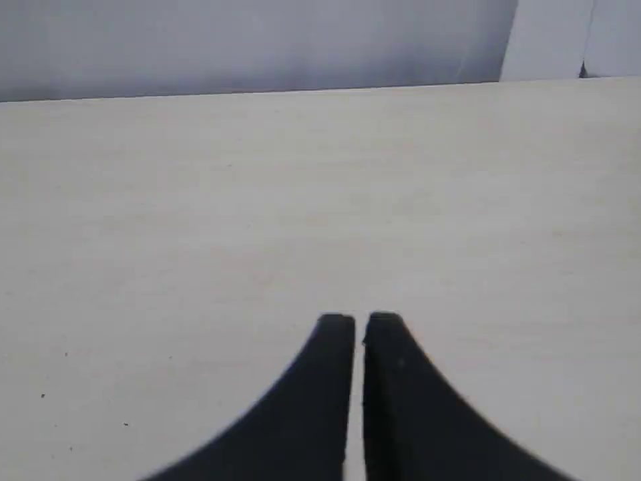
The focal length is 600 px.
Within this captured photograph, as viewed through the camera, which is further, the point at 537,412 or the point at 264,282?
the point at 264,282

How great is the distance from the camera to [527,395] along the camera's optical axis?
32.8cm

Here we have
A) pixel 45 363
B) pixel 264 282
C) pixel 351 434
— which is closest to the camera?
pixel 351 434

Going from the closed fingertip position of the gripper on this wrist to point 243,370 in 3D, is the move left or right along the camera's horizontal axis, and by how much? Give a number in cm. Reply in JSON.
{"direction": "left", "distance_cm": 5.2}

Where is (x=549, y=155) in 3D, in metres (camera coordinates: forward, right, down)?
(0.564, 0.219, -0.082)

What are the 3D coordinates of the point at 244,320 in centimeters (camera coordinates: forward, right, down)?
(38.2, -4.8, 5.0)

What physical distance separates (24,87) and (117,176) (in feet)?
0.835

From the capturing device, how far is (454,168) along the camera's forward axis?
1.781 feet

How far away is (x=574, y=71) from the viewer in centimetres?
72.3

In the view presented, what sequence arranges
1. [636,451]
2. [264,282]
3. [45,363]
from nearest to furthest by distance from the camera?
[636,451], [45,363], [264,282]

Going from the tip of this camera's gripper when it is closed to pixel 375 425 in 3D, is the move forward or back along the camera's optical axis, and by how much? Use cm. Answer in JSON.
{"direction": "back", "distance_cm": 2.9}

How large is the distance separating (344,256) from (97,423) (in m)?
0.194

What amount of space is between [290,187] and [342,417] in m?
0.444

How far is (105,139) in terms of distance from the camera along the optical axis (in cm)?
60.0

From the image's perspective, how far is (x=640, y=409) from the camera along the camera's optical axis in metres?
0.318

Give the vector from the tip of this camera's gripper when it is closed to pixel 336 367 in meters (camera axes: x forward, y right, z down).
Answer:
(-0.029, -0.006, -0.004)

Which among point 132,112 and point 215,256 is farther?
point 132,112

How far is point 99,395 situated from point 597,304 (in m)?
0.309

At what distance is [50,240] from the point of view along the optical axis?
1.503ft

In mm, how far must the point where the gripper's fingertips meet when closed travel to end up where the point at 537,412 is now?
235

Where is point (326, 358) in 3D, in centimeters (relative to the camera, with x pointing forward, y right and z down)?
(9.5, 0.1, 1.9)

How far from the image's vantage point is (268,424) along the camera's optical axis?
7.6 cm

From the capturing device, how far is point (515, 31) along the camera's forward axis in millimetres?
690

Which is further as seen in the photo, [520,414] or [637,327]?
[637,327]

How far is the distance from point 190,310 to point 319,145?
0.824 feet

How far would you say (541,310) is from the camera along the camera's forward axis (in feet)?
1.259

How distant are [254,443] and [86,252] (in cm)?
40.8
